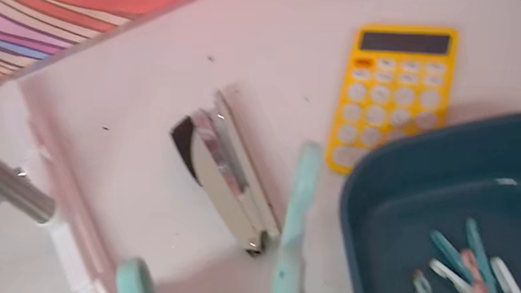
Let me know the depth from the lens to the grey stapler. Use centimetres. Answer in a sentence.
It's about 39.5 cm away.
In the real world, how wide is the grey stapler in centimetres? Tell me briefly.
About 4.9 cm.
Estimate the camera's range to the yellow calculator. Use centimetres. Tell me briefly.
Somewhere near 38.8 cm.
